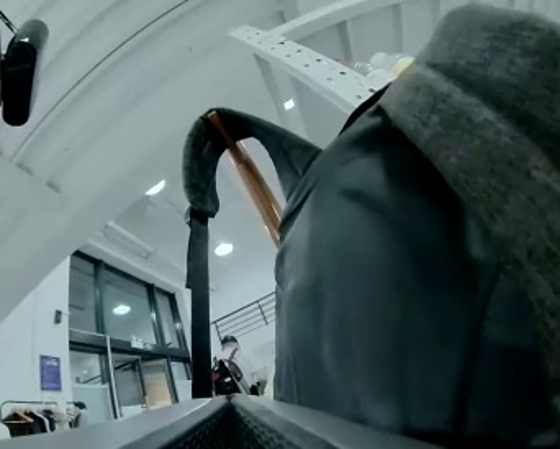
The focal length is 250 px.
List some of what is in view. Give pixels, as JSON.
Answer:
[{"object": "coat rack", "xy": [259, 197]}]

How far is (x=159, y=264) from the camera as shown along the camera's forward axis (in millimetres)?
4939

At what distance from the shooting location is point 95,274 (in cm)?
355.5

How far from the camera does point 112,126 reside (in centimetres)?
124.7

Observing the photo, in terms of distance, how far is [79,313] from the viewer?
2782mm

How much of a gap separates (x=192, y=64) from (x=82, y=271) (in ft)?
12.766

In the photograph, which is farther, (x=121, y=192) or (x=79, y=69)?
(x=121, y=192)

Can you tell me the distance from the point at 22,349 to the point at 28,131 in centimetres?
222.9

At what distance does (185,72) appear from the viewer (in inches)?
50.52

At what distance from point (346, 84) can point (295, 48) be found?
0.514 ft

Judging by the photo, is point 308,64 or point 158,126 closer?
point 308,64

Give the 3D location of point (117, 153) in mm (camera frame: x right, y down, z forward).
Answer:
(-955, -467, 1295)

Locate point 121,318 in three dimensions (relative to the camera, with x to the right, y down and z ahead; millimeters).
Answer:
(-2759, 1605, 3564)

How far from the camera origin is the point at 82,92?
1.034m

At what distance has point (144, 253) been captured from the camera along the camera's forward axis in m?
4.525

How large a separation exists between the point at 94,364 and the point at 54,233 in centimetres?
259.2

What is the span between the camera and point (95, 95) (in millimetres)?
1088

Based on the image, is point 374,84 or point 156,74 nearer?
point 374,84
